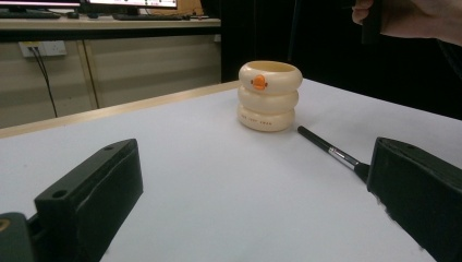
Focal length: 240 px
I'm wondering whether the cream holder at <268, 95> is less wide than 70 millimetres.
No.
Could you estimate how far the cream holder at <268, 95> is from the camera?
Roughly 36.0 centimetres.
